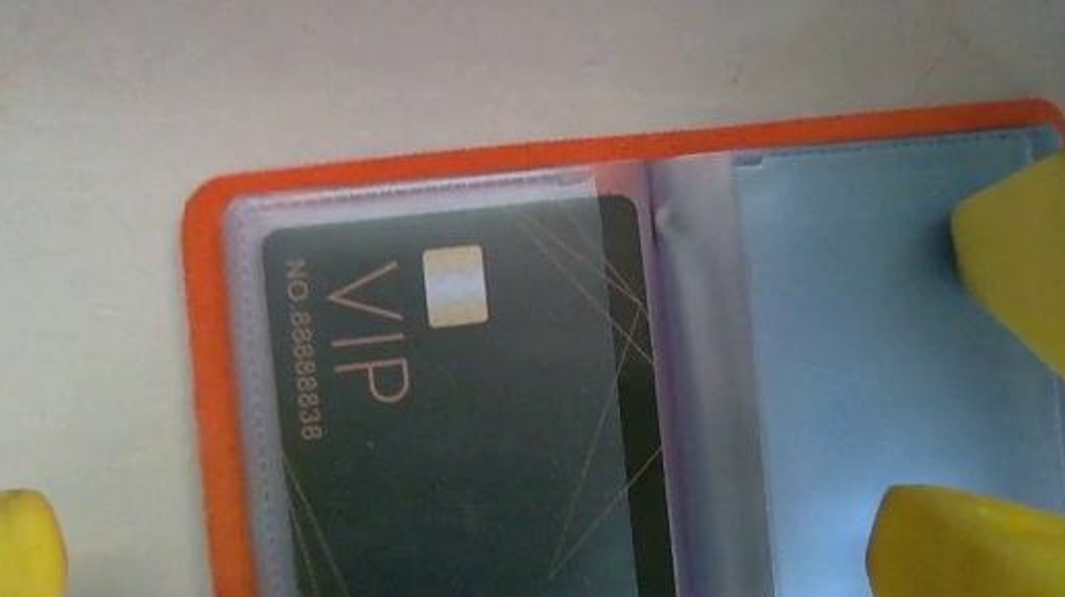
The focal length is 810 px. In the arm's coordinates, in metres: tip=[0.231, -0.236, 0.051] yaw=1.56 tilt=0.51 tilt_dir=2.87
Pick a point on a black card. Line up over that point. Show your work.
Black card: pixel (464, 373)
Where the gripper would land: (436, 471)
Offset right in the image ≈ 0.004 m
Offset up in the image ≈ 0.014 m
Image right, in the arm's axes = (cos(yaw), sin(yaw)) = (cos(1.56), sin(1.56)) = (0.011, 1.000)
Image up, in the arm's axes = (-sin(yaw), cos(yaw)) = (-1.000, 0.011)
Move = offset right × image right + offset up × image up = 0.004 × (0.011, 1.000) + 0.014 × (-1.000, 0.011) = (-0.014, 0.004) m
Target = tip + move = (0.231, -0.236) + (-0.014, 0.004) = (0.217, -0.232) m
Length of the move = √((-0.014)² + 0.004²) = 0.015 m
Already lined up (within 0.02 m)? 0.015 < 0.02, so yes
